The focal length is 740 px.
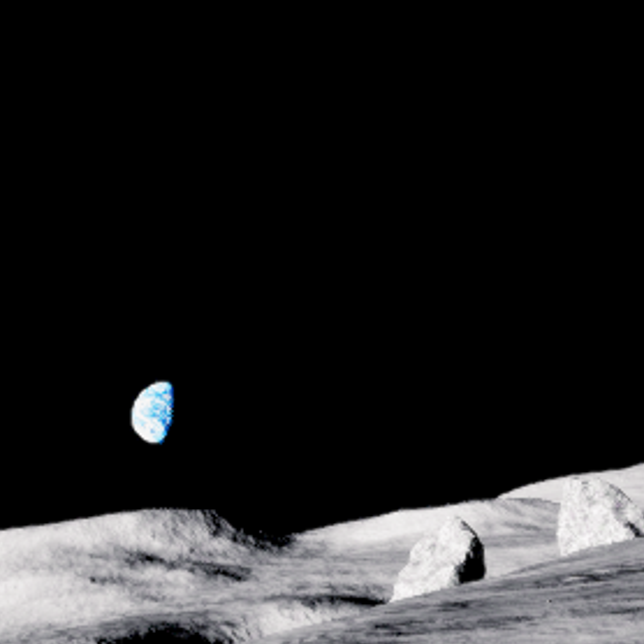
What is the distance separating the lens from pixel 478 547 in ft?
170

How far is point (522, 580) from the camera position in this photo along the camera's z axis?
71.1 ft

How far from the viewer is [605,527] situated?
51181 mm

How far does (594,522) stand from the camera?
51794 millimetres

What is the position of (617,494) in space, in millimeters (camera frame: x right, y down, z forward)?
(21630, 13126, 53164)

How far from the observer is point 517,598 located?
15227 mm

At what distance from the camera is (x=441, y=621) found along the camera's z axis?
542 inches

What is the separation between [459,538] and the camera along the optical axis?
5227cm

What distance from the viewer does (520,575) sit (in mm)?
25384

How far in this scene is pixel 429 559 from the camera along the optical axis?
52173mm
